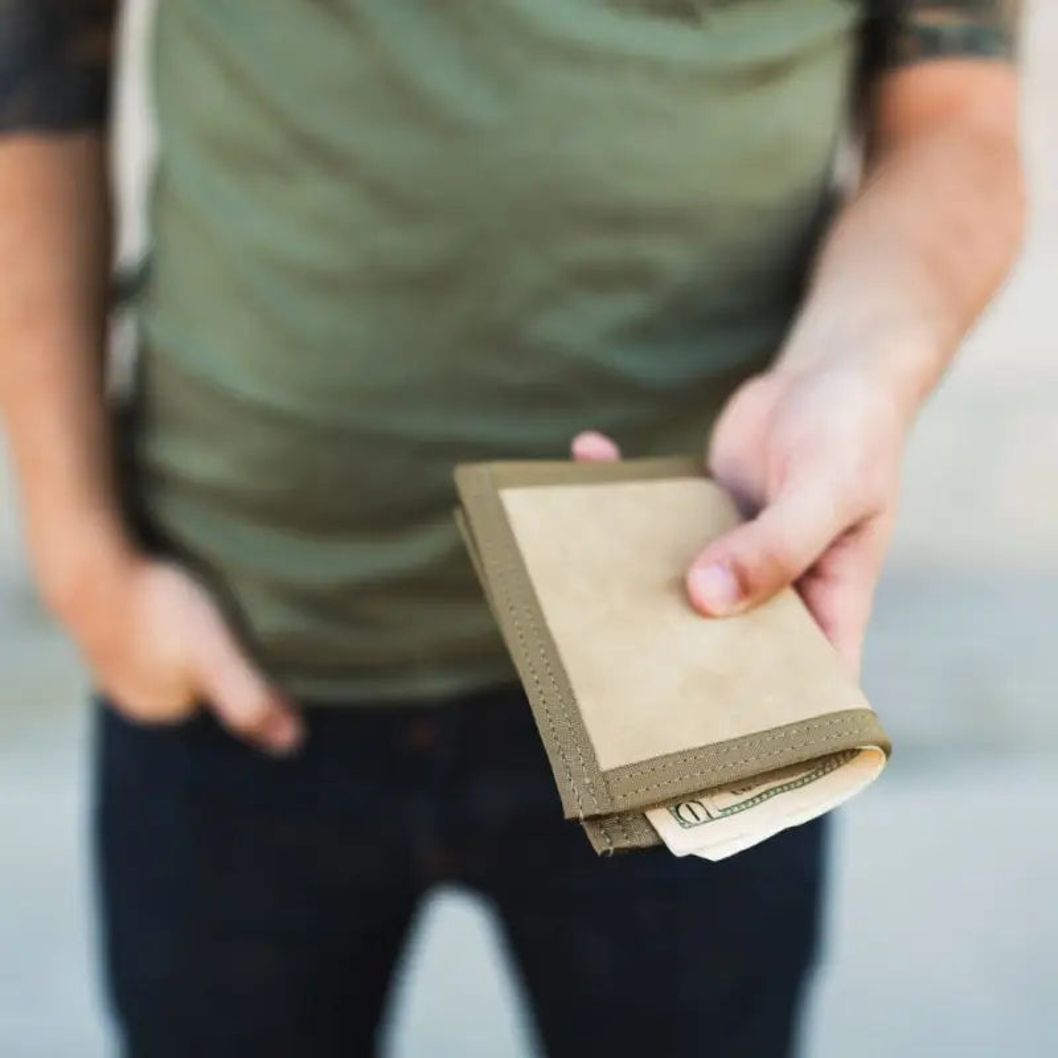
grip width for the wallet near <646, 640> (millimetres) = 86
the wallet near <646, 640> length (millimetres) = 123
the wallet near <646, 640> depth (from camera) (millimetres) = 527
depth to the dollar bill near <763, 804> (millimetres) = 501
